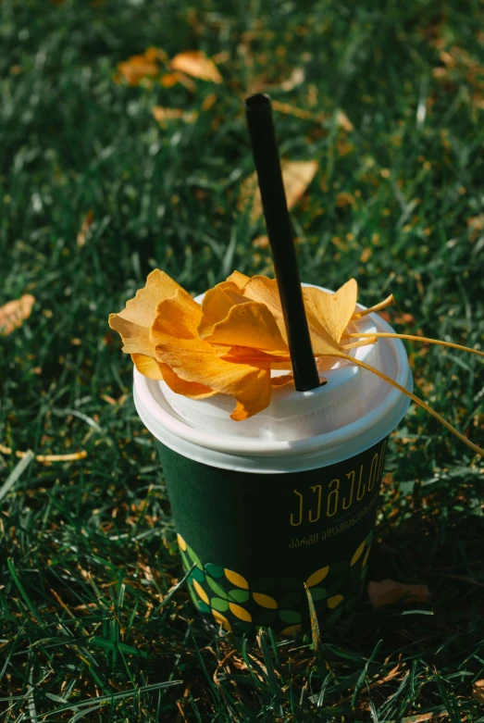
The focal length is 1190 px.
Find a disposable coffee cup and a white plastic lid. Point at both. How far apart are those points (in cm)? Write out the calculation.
Disposable coffee cup: at (279, 489), depth ≈ 40.1 cm
White plastic lid: at (287, 415), depth ≈ 39.5 cm
Gap across the image ≈ 2.5 cm
Depth gap = 40.1 − 39.5 = 0.6 cm
Straight-line distance = √(gap across the image² + depth gap²) = √(2.5² + 0.6²) = 2.6 cm
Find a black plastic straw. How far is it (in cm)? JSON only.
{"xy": [281, 241], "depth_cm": 37.3}
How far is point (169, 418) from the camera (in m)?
0.41
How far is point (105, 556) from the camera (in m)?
0.49
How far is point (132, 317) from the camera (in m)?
0.42
